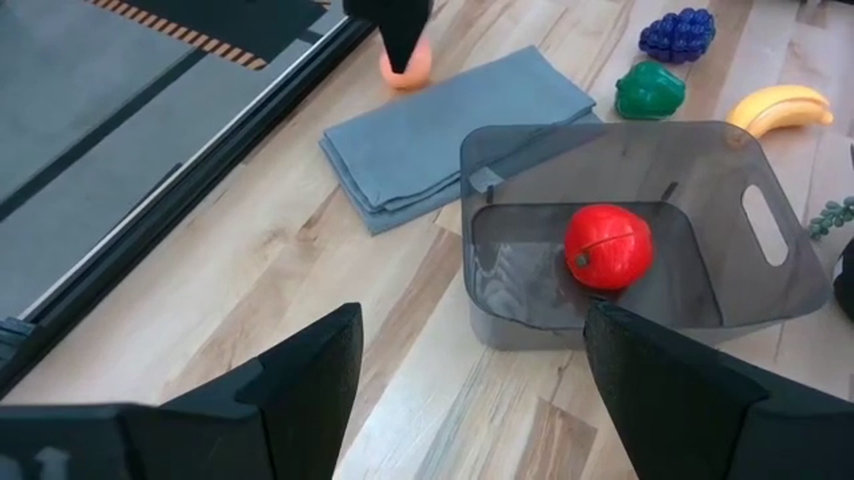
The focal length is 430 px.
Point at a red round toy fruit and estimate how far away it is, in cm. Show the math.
Position in the image: (609, 235)
Edges: (565, 246), (651, 246)
Size in pixels = 651 - 565 = 86 px
Actual size: about 5.5 cm
Distance = focal length * actual size / size in pixels = 430 * 5.5 / 86 = 27.5 cm
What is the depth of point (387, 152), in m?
0.38
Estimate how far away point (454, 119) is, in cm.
39.5
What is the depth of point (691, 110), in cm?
40.7
